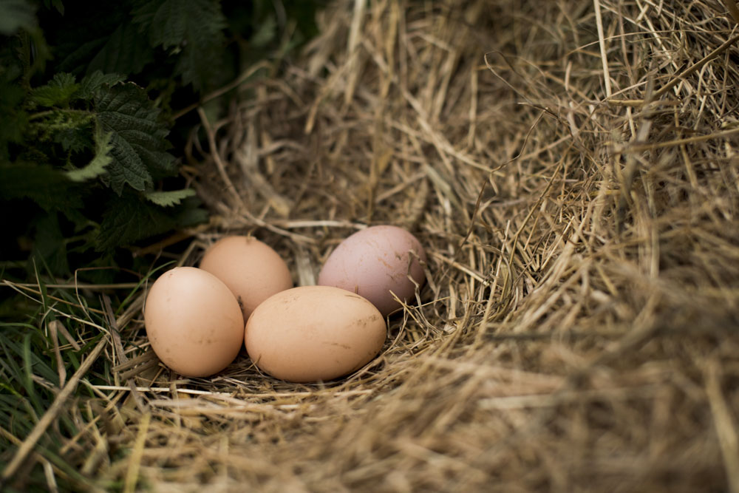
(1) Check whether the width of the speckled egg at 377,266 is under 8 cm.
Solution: Yes
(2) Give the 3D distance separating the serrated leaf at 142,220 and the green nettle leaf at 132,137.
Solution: 4.1 cm
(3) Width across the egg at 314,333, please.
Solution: 4.1 cm
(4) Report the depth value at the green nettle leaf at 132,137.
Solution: 29.3 cm
